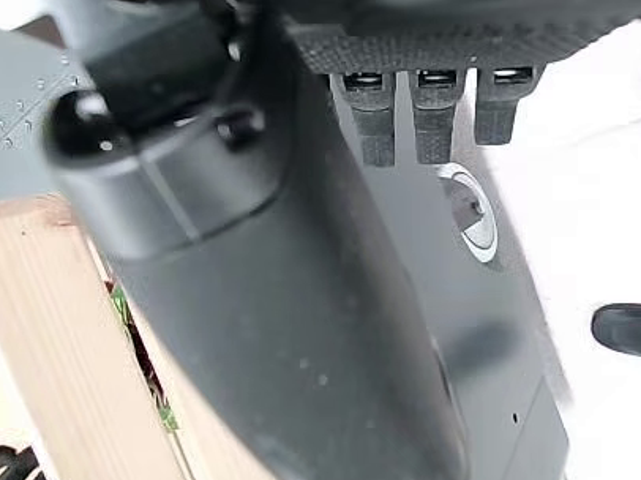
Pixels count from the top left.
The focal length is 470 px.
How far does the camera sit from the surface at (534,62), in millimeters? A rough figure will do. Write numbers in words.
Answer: seventy-nine millimetres
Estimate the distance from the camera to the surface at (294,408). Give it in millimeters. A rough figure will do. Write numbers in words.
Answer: eighty-one millimetres
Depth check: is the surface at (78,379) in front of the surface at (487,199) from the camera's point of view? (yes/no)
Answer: yes
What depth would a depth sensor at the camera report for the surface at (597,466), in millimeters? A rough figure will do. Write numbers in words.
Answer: six hundred forty-two millimetres
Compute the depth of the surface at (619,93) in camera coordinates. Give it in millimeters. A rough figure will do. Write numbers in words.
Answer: five hundred twenty-one millimetres
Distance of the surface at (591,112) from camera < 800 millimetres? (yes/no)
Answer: yes
